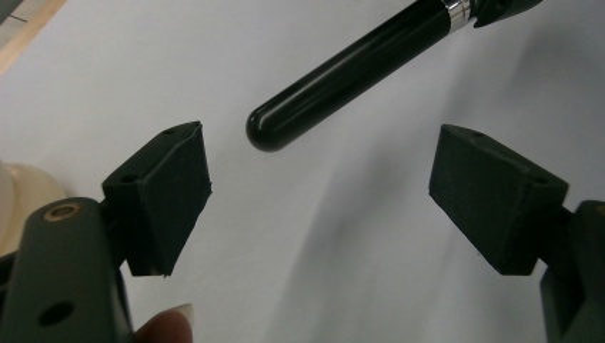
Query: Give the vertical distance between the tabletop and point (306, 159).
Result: Its height is 0.0 centimetres.
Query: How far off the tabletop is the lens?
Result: It's 14.3 centimetres up.
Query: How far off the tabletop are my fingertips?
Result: I'd estimate 4.9 centimetres.
